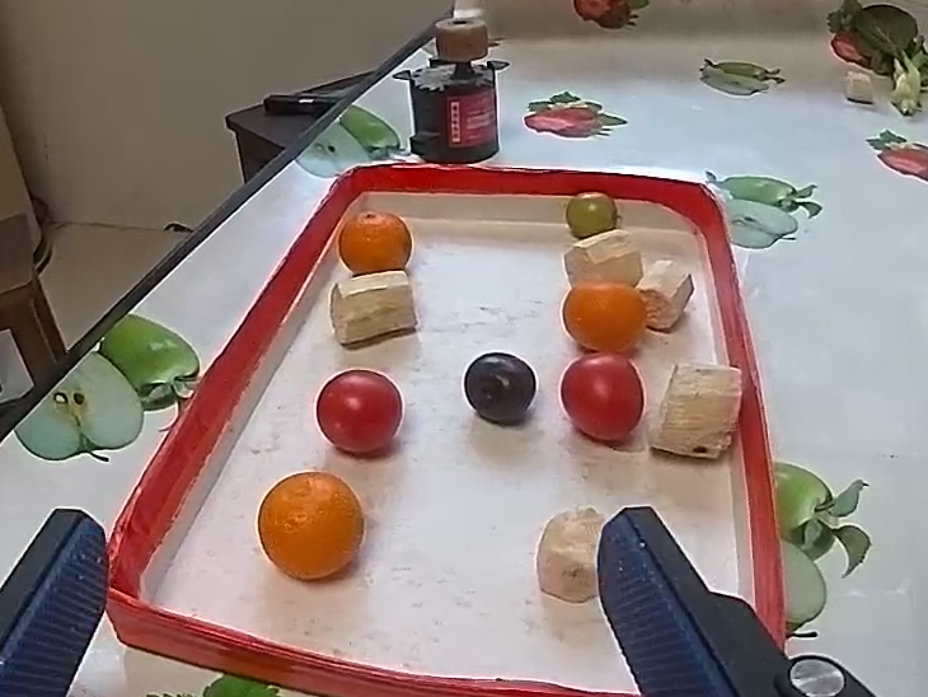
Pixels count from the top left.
Q: The tomato located at (359,408): how wide (cm)?
A: 3.1 cm
Q: Can you tell how far the shallow red-rimmed white tray is from the camera (cm)?
A: 23.0 cm
